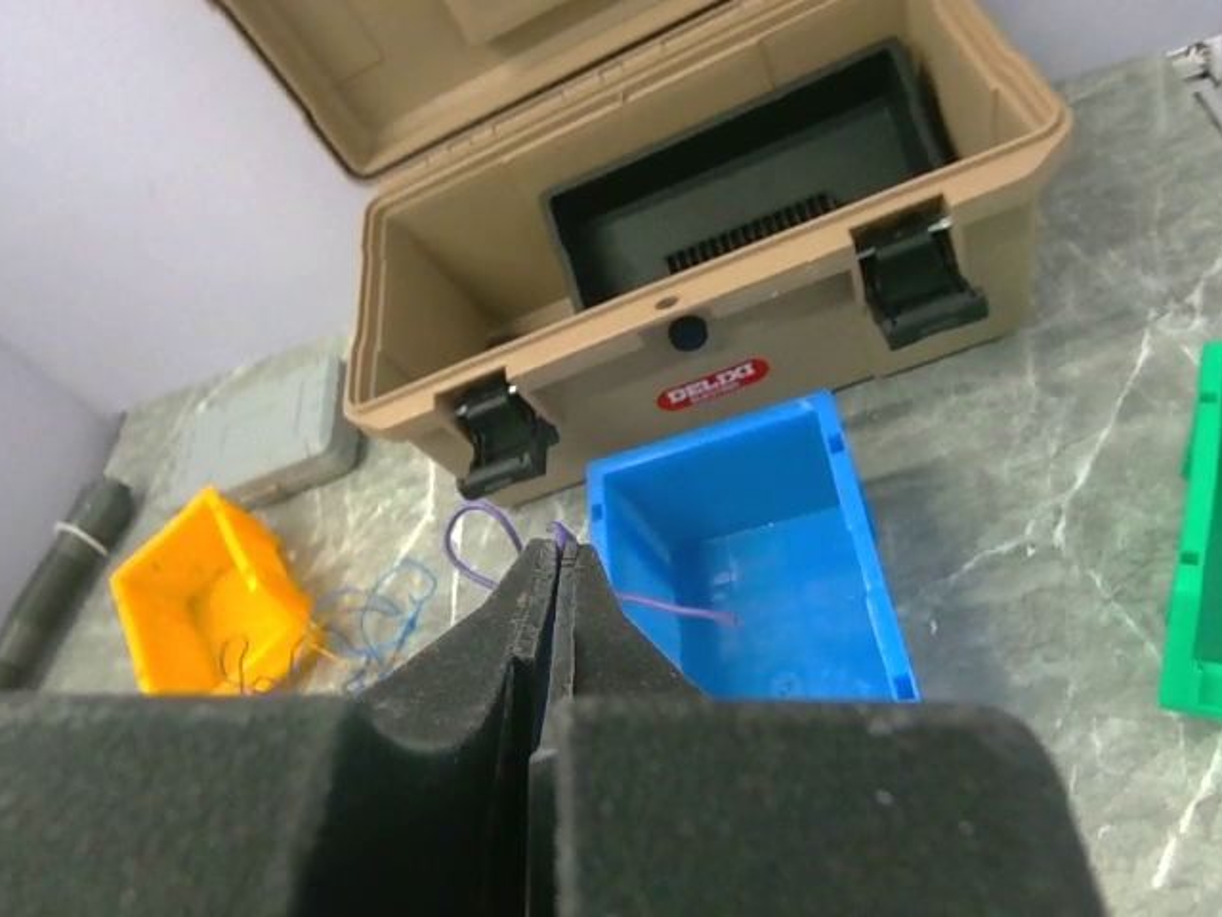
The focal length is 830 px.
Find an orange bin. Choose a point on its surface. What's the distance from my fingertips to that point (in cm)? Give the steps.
Where the fingertips would meet: pixel (559, 559), depth ≈ 14.9 cm
Orange bin: pixel (214, 606), depth ≈ 75.0 cm
Forward = object depth - fingertip depth = 75.0 - 14.9 = 60.1 cm
Right of the fingertips ≈ -33.7 cm
Down from the fingertips ≈ 11.9 cm
Total distance = √(forward² + right² + down²) = √(60.1² + (-33.7)² + 11.9²) = 69.9 cm
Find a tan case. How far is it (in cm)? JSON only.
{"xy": [478, 100], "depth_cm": 63.6}
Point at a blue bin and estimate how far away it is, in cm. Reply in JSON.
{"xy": [730, 514], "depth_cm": 54.7}
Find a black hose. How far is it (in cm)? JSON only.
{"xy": [90, 530], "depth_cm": 84.2}
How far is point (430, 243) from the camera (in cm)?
68.2
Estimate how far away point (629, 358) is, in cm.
52.1
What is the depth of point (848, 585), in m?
0.52
